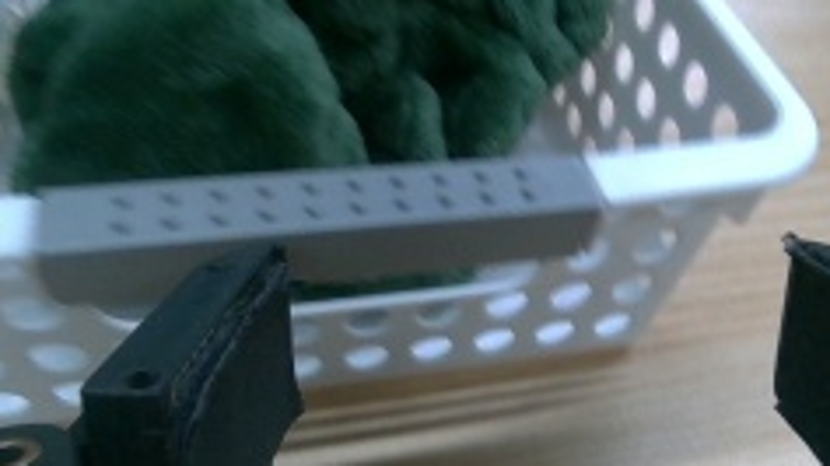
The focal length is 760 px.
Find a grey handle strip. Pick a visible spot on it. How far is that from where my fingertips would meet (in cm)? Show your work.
Where the fingertips would meet: at (524, 299), depth ≈ 11.4 cm
Grey handle strip: at (313, 229), depth ≈ 10.7 cm
Forward = object depth − fingertip depth = 10.7 − 11.4 = -0.7 cm
Right of the fingertips ≈ -3.0 cm
Down from the fingertips ≈ -1.0 cm
Distance = √(forward² + right² + down²) = √((-0.7)² + (-3.0)² + (-1.0)²) = 3.2 cm
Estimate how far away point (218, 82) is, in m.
0.129
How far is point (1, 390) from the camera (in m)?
0.140
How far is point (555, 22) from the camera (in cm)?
18.3
